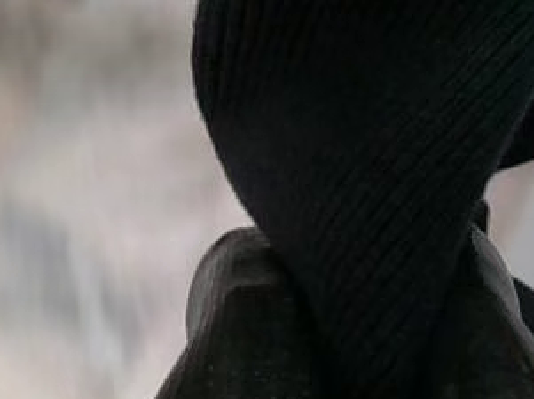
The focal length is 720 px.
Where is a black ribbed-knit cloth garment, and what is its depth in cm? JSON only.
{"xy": [368, 84], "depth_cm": 6.6}
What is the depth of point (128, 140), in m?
0.881
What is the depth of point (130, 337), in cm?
78.5
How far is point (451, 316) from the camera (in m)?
0.063
